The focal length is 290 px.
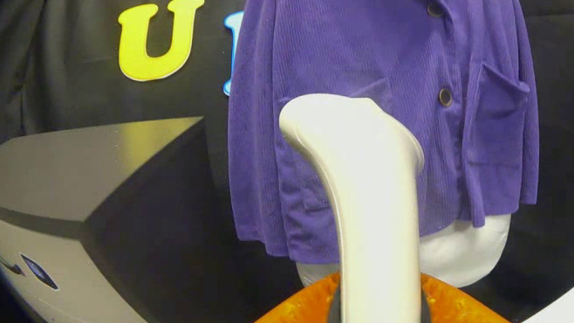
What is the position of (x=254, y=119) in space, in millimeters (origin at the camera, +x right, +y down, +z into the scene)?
(-38, -52, 312)

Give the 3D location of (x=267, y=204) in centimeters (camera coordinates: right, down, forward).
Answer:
(-2.4, 5.6, 32.4)

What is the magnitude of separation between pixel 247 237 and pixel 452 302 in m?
0.319

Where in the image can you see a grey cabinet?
(74, 193)

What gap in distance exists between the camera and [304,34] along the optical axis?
0.284m

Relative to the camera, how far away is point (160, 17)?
0.776 m

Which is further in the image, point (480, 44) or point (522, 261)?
point (522, 261)

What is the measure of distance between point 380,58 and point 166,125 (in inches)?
11.28

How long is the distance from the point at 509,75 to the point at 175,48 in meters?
0.894

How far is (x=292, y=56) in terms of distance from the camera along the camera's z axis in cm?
29.0

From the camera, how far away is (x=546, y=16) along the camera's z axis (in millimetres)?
442

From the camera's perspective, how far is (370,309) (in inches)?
3.71

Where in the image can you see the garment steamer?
(362, 219)

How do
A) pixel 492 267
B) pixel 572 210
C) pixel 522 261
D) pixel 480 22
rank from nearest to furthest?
pixel 480 22 < pixel 492 267 < pixel 572 210 < pixel 522 261

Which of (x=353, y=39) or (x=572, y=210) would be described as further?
(x=572, y=210)

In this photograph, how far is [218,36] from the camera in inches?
32.06

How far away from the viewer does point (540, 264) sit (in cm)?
57.4

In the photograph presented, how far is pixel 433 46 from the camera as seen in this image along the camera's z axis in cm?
26.5

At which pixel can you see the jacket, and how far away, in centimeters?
(379, 62), 28.4 centimeters

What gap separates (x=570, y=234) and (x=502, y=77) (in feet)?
2.179

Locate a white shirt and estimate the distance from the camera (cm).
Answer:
(462, 250), 31.6 cm
